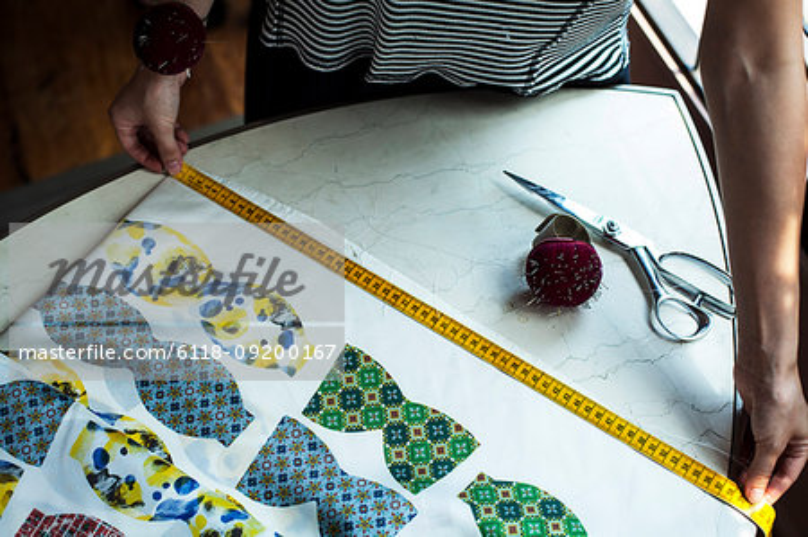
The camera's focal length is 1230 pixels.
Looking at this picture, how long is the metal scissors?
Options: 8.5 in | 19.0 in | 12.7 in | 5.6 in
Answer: 8.5 in
